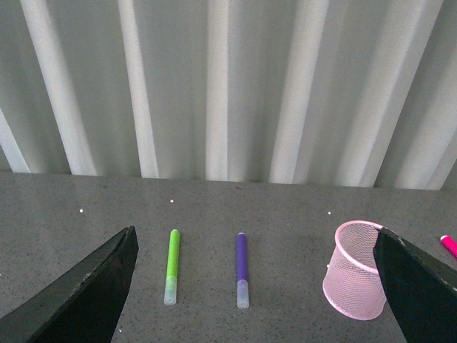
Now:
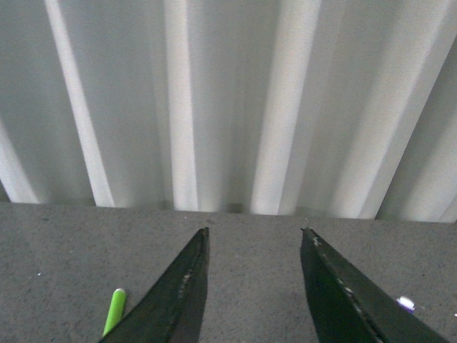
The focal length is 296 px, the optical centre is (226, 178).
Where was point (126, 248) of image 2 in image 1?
[174, 205]
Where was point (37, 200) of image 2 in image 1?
[96, 172]
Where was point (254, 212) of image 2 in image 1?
[272, 182]
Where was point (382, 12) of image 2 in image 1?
[373, 17]
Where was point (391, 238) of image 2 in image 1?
[385, 200]
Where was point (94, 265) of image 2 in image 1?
[151, 216]
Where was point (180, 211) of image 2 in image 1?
[213, 180]
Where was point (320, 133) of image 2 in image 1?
[326, 114]
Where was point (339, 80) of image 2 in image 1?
[341, 71]
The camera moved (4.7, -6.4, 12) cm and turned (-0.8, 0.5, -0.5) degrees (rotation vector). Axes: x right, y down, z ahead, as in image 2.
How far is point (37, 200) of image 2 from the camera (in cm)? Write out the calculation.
Match in image 1: (96, 172)
Lens distortion: small
With the camera's turn undone = (96, 172) rotated by (0.8, -0.5, 0.5) degrees = (93, 167)
Parallax in x = 93 - 37 = 56 px
Pixels from centre = 93 - 226 = -133 px
Depth = (focal length * move right - pixels from centre * move ahead) / parallax = (296 * 4.7 - (-133) * 12) / 56 = (1391.2 - (-1596)) / 56 = 2987.2 / 56 = 53.3 cm
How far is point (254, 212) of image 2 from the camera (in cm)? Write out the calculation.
Match in image 1: (272, 182)
Lens distortion: small
With the camera's turn undone = (272, 182) rotated by (0.8, -0.5, 0.5) degrees = (269, 178)
Parallax in y = 178 - 212 = -34 px
Pixels from centre = 178 - 178 = 0 px
Depth = (focal length * move down - pixels from centre * move ahead) / parallax = (296 * (-6.4) - 0 * 12) / (-34) = (-1894.4 - 0) / (-34) = -1894.4 / (-34) = 55.7 cm
